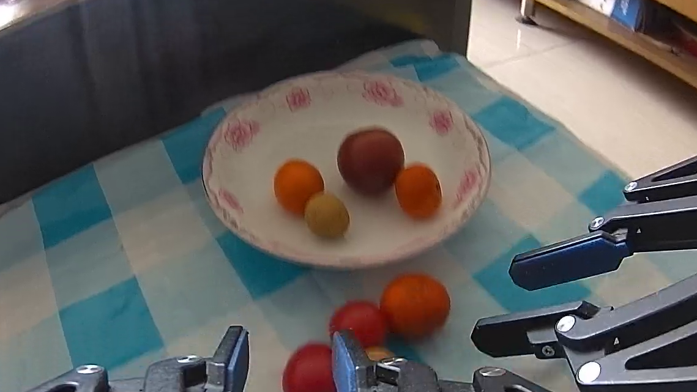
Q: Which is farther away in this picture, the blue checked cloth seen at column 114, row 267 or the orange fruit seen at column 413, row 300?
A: Looks like the blue checked cloth.
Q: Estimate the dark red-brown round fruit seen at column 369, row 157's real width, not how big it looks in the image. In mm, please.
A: Just about 37 millimeters.
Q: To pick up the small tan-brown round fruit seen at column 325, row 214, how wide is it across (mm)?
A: Approximately 27 millimeters.
